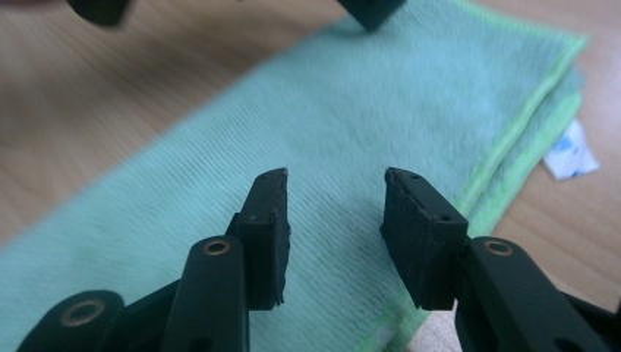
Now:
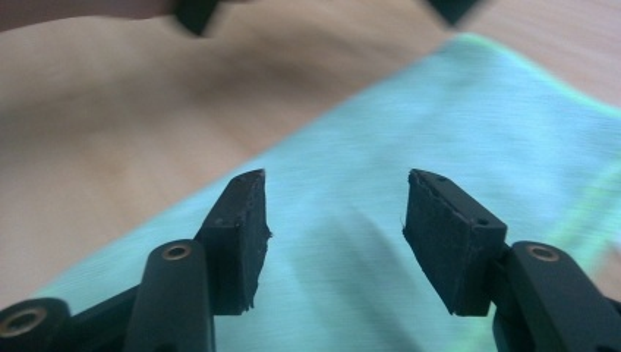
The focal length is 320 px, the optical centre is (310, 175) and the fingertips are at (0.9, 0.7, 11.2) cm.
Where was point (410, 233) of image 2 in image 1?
[386, 230]
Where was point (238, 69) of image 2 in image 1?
[172, 54]
